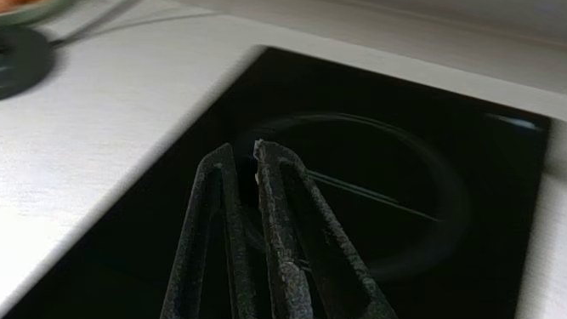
Compute the depth of the point at (161, 64) in camera coordinates. Round it. Reply in plain English.
=> Looks like 59 cm.
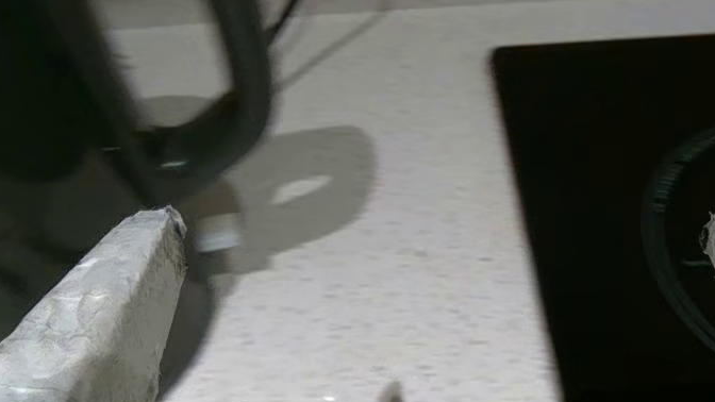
Compute the depth of the point at (315, 339) in camera coordinates. Round it. Reply in plain English.
=> Looks like 36 cm.
